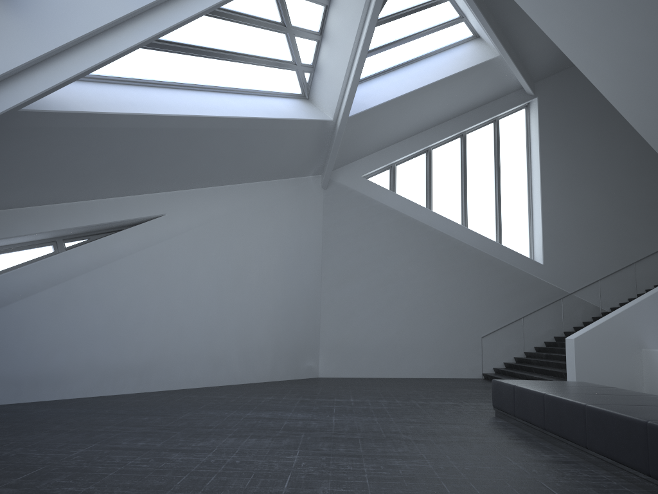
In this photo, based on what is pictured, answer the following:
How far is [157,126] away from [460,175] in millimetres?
11456

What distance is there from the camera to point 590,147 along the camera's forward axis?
20104mm

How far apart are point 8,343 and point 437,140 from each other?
13.8 meters

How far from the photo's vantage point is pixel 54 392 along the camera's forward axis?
966cm

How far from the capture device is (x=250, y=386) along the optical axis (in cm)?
1297

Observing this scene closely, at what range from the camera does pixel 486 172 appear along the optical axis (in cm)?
1956

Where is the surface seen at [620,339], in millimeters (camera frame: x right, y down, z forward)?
(5943, 1881, 11622)

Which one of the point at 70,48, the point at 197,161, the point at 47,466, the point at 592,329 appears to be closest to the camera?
the point at 47,466

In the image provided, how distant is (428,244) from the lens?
1793 centimetres

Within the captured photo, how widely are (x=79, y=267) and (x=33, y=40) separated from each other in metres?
4.00

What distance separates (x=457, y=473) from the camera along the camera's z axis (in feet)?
16.8

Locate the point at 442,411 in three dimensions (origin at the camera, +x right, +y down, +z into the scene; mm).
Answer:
(1869, 2716, 9391)

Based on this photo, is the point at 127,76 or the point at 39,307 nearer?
the point at 39,307

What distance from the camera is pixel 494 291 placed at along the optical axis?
18.3 metres

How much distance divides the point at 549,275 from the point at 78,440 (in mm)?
16227

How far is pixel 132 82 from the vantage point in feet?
36.0

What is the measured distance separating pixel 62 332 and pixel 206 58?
620 centimetres

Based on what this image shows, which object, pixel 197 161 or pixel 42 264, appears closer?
pixel 42 264

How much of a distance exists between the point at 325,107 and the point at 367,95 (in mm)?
1579

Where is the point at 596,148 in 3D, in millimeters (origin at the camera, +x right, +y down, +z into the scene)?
(9476, -3492, 20176)

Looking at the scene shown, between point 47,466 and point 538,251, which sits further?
point 538,251

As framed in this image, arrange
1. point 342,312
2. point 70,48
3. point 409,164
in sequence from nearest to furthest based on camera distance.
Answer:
point 70,48 < point 342,312 < point 409,164

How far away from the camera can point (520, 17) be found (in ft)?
54.2
